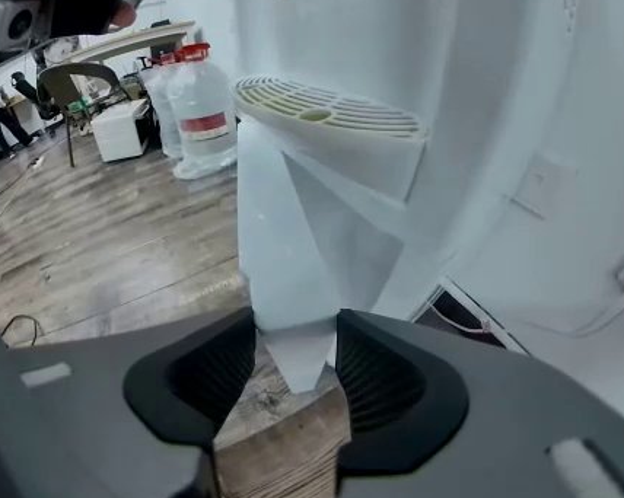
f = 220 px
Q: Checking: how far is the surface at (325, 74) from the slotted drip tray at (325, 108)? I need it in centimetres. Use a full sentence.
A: The slotted drip tray at (325, 108) lies at a distance from the surface at (325, 74) of about 4.5 cm.
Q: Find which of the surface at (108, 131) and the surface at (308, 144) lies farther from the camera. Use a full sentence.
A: Depth comparison of the surface at (108, 131) and the surface at (308, 144): the farther is the surface at (108, 131).
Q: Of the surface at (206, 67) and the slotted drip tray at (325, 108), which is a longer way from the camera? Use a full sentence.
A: Looking at the surface at (206, 67) and the slotted drip tray at (325, 108), the one further back is the surface at (206, 67).
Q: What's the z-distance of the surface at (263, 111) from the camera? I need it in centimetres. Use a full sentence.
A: The depth of the surface at (263, 111) is 13.0 cm.
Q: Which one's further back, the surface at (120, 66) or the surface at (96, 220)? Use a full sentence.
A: Comparing the surface at (120, 66) with the surface at (96, 220), the object at greater depth is the surface at (120, 66).
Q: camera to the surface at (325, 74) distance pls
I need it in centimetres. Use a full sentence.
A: From the lens, the surface at (325, 74) is about 13.2 cm away.
